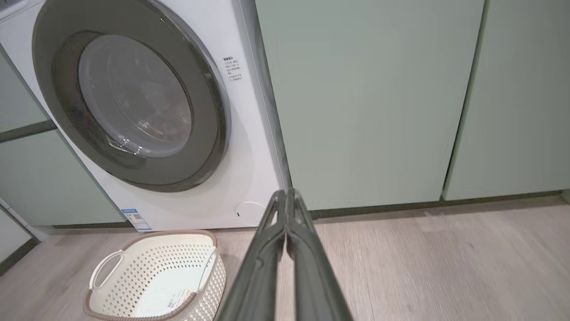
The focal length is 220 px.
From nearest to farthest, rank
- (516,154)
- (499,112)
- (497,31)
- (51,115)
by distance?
(497,31)
(499,112)
(516,154)
(51,115)

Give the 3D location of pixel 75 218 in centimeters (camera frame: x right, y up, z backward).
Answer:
(-85.3, -23.7, -84.6)

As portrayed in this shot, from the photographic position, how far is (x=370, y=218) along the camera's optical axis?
2.351 feet

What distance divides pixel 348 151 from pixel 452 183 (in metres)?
0.311

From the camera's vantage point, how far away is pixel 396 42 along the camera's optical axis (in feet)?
1.378

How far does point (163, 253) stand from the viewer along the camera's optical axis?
2.101 feet

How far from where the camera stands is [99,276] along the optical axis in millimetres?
521

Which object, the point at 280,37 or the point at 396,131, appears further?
the point at 396,131

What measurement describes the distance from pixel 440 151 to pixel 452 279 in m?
0.311

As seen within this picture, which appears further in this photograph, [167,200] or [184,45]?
[167,200]

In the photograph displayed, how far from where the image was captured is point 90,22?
428 mm

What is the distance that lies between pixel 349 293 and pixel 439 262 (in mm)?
253

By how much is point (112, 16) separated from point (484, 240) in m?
1.047

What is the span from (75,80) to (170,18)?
1.084ft

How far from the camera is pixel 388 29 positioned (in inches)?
16.11

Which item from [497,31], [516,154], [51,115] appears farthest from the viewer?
[51,115]

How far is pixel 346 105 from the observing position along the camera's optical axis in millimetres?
494

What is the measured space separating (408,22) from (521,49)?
242 millimetres

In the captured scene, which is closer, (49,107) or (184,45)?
(184,45)

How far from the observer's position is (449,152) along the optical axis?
0.536 metres

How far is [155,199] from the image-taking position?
720 mm

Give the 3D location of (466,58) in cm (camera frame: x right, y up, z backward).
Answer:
(36.9, 20.7, -42.4)

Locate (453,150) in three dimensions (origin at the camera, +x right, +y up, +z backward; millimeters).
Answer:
(428, 23, -540)
